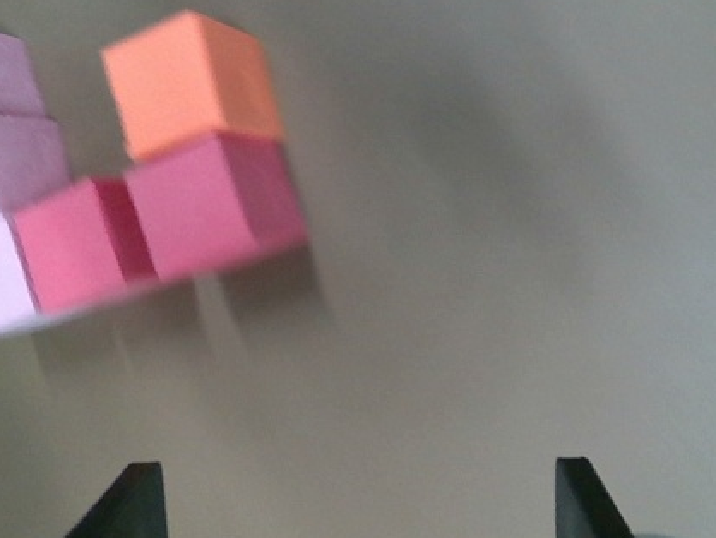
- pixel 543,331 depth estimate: 33 centimeters
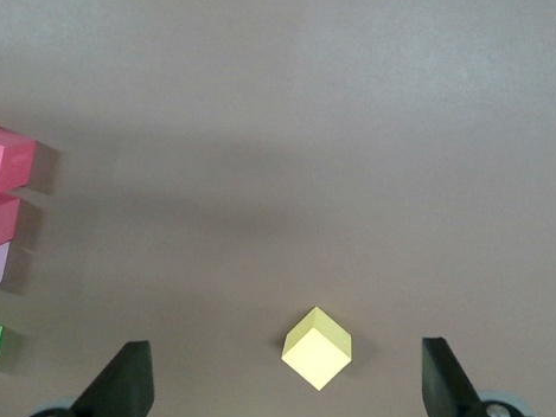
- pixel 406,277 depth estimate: 59 centimeters
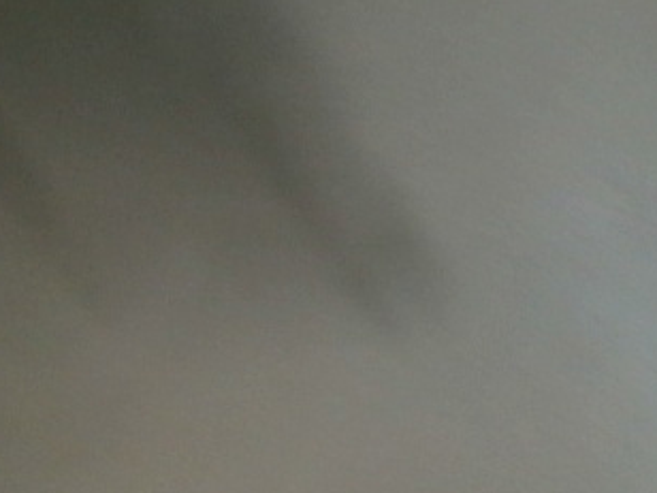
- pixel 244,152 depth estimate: 30 centimeters
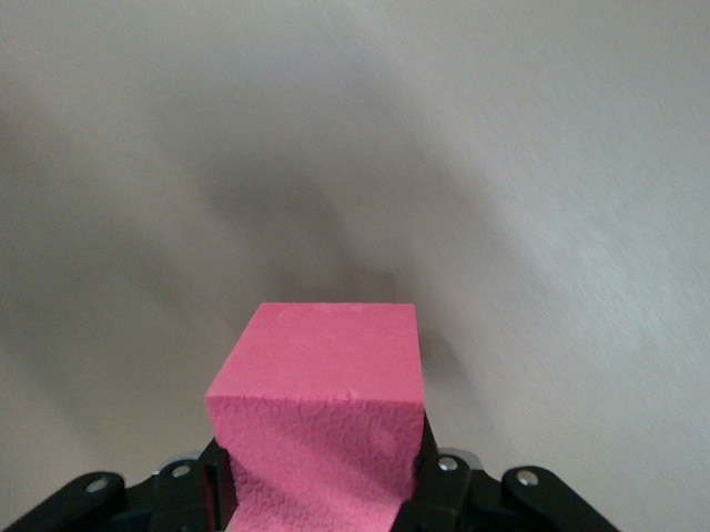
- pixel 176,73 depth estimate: 21 centimeters
